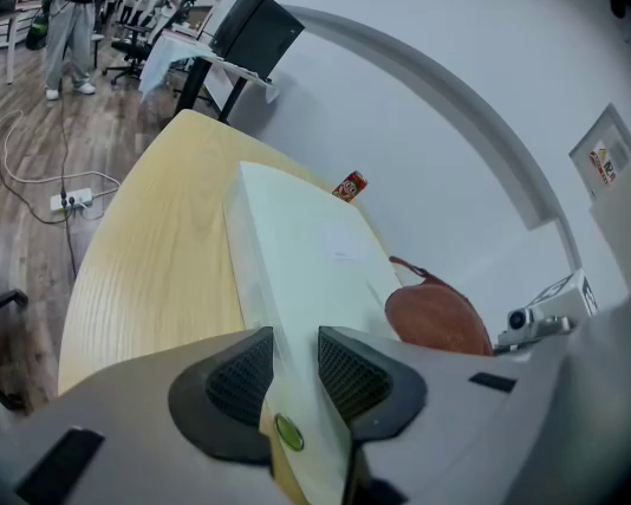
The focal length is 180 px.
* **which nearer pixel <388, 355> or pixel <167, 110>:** pixel <388, 355>
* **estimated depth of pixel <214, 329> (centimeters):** 12.2
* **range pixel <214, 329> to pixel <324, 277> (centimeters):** 9.9
